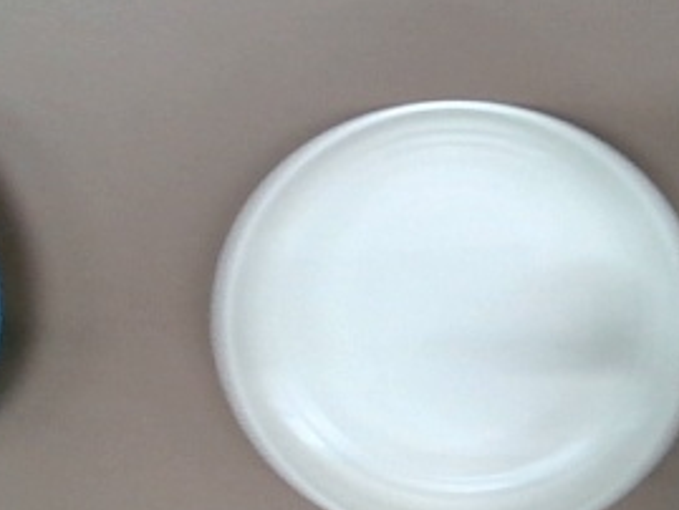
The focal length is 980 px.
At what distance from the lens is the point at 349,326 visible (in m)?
0.430

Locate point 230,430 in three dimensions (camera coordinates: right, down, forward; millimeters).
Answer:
(-52, 84, 462)

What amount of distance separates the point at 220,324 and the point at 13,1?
0.161 meters

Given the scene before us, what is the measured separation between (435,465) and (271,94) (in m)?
0.180

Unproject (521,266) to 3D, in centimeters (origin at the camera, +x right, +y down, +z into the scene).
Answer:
(7.6, 0.5, 41.0)

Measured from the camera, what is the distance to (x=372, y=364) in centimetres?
43.4

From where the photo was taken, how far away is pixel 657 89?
1.275 ft

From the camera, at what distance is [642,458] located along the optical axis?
405mm

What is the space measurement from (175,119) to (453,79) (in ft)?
0.389

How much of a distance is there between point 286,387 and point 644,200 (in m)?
0.172

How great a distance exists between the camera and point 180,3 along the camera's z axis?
16.09 inches

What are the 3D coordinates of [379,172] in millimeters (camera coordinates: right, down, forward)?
(16, -33, 404)

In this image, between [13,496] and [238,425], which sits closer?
[238,425]

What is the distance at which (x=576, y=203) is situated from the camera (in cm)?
39.5

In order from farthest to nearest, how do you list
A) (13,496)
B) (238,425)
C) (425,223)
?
(13,496)
(238,425)
(425,223)

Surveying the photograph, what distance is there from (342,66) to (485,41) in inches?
2.30

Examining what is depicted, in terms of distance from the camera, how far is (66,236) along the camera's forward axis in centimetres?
44.7

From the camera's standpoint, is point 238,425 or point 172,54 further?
point 238,425

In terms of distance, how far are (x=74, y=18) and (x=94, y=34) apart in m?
0.010

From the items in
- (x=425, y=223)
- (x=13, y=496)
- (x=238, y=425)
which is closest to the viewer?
(x=425, y=223)

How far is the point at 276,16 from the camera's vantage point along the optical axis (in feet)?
1.326

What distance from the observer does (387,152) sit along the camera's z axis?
399 mm
